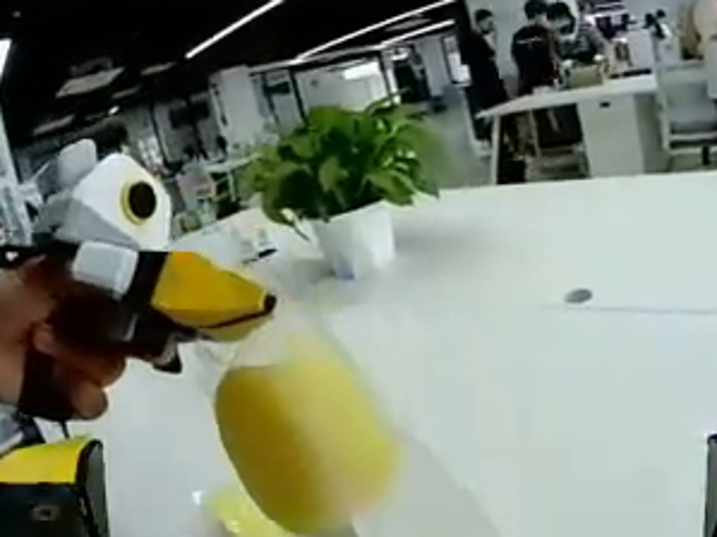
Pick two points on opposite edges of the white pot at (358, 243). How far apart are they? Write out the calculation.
Physical size: about 13.1 cm
Opposite edges: (325, 253), (391, 233)
Apparent size = sqrt((391 - 325)^2 + (253 - 233)^2) = 69 px
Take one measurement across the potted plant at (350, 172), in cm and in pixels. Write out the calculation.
Physical size: about 26.4 cm
Opposite edges: (310, 222), (401, 111)
Apparent size = sqrt((401 - 310)^2 + (222 - 111)^2) = 144 px
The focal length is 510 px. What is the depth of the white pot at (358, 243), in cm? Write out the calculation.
Depth = focal length * physical size / apparent size = 510 * 13.1 / 69 = 96.8 cm
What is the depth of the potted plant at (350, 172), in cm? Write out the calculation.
Depth = focal length * physical size / apparent size = 510 * 26.4 / 144 = 93.5 cm
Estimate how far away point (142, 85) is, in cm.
524.3
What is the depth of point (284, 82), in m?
5.675
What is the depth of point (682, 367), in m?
0.437
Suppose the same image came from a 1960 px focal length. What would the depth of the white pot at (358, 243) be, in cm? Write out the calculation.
Depth = focal length * physical size / apparent size = 1960 * 13.1 / 69 = 372.1 cm
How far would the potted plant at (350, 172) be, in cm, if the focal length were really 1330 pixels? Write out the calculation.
Depth = focal length * physical size / apparent size = 1330 * 26.4 / 144 = 243.8 cm
